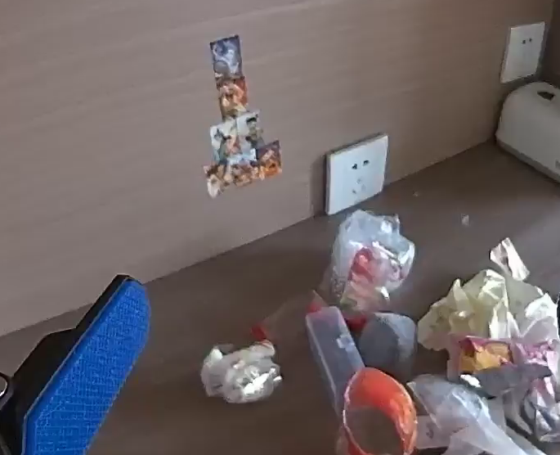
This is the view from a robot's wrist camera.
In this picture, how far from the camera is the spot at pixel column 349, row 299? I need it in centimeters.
47
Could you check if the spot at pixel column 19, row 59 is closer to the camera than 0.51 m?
yes
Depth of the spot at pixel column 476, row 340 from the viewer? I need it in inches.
15
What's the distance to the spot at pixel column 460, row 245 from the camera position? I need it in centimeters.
56
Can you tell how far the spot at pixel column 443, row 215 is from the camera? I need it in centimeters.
60
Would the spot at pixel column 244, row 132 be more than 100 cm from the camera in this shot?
no
